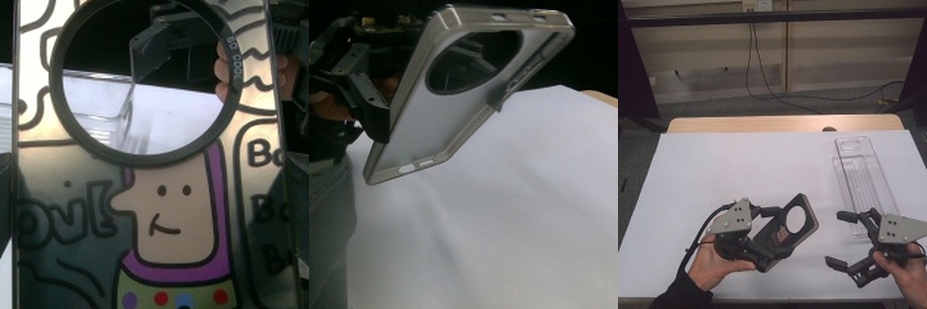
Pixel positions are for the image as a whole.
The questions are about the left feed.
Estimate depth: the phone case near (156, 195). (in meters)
0.078 m from the camera.
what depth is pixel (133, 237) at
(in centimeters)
About 7.5 cm.
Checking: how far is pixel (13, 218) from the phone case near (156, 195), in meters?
That's roughly 0.035 m.
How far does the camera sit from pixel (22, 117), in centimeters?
Roughly 7.8 cm from the viewpoint.
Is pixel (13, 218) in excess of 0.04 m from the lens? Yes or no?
Yes.
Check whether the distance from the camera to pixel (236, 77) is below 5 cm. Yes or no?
No.
